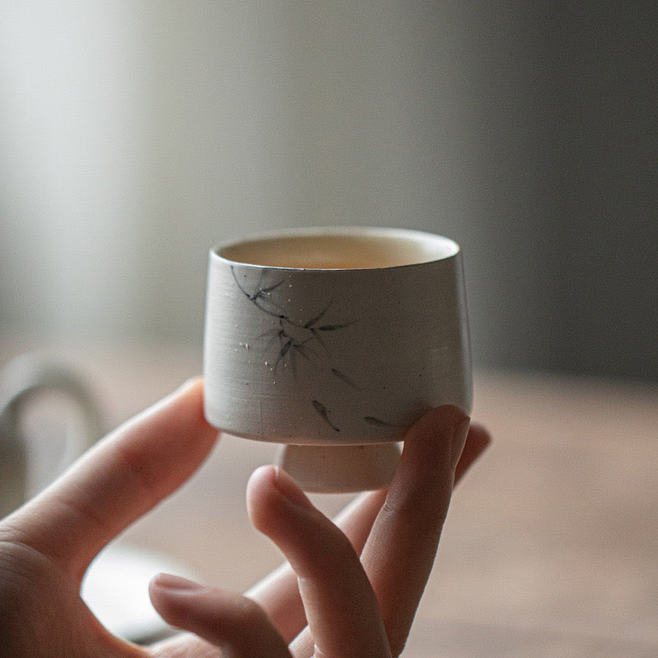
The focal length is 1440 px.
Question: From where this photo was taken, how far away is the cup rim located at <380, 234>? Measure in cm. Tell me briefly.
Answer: About 37.8 centimetres from the camera.

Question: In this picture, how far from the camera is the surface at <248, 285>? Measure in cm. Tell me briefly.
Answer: Approximately 33.6 centimetres.

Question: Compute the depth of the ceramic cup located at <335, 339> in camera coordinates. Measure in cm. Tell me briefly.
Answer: Depth: 32.9 centimetres.

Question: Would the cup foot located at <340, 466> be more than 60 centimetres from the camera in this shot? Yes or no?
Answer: No.

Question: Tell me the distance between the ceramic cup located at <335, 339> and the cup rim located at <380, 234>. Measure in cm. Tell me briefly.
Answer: Approximately 5.7 centimetres.

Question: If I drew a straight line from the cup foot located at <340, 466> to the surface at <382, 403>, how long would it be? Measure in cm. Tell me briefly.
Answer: approx 2.4 centimetres

